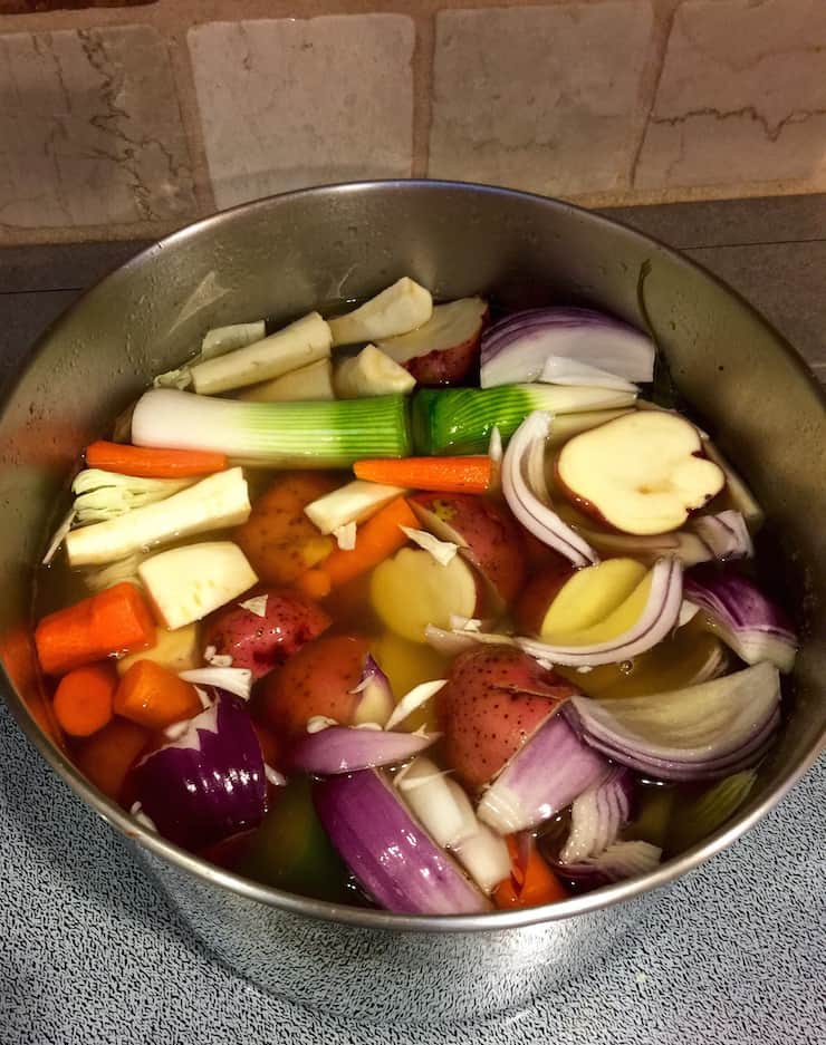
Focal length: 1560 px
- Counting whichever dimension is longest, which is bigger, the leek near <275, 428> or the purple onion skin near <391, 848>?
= leek
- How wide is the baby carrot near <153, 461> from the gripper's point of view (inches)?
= 0.5
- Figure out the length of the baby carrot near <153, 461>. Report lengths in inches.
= 2.3
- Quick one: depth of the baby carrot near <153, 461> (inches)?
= 25.7
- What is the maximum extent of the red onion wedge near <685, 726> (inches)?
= 2.8
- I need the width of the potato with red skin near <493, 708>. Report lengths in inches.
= 1.9
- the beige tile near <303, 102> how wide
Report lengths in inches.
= 3.7
